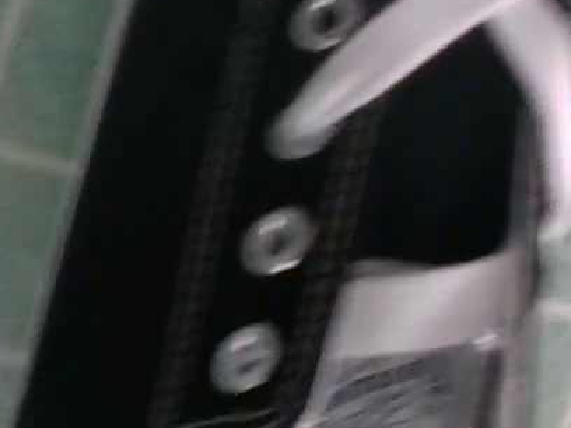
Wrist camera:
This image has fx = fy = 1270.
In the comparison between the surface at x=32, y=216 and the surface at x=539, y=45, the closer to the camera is the surface at x=539, y=45.
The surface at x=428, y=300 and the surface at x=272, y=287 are 1 inch apart.
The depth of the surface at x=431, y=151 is 8 inches.
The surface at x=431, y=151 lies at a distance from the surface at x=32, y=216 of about 4 inches.
